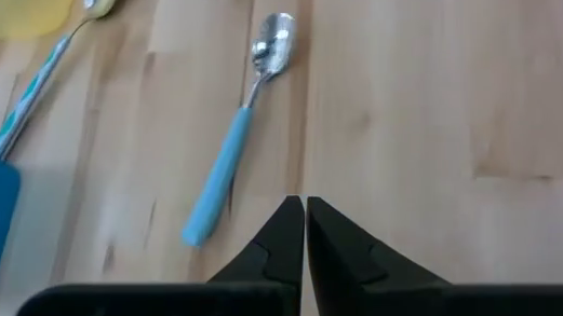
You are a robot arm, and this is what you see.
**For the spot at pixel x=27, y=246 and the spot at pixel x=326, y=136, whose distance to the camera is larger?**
The spot at pixel x=27, y=246

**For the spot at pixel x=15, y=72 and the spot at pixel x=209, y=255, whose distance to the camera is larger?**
The spot at pixel x=15, y=72

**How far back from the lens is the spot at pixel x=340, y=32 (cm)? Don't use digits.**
Twenty-two centimetres

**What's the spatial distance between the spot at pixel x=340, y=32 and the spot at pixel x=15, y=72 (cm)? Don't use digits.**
Thirty centimetres

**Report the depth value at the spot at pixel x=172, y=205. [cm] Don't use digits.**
Twenty-two centimetres

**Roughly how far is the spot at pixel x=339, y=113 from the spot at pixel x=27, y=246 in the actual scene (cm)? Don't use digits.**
Twenty-four centimetres

